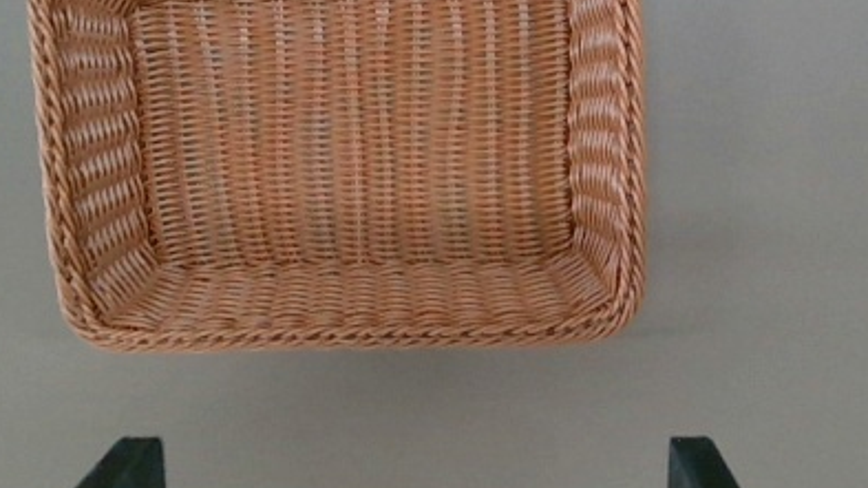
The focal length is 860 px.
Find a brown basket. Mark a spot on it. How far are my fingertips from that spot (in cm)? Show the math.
Where the fingertips would meet: at (419, 456), depth ≈ 16.4 cm
Brown basket: at (71, 149), depth ≈ 49.6 cm
Forward = object depth − fingertip depth = 49.6 − 16.4 = 33.2 cm
Right of the fingertips ≈ -22.3 cm
Down from the fingertips ≈ -5.3 cm
Straight-line distance = √(forward² + right² + down²) = √(33.2² + (-22.3)² + (-5.3)²) = 40.3 cm
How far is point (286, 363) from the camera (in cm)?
57.1
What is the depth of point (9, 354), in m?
0.572
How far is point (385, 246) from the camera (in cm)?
56.0
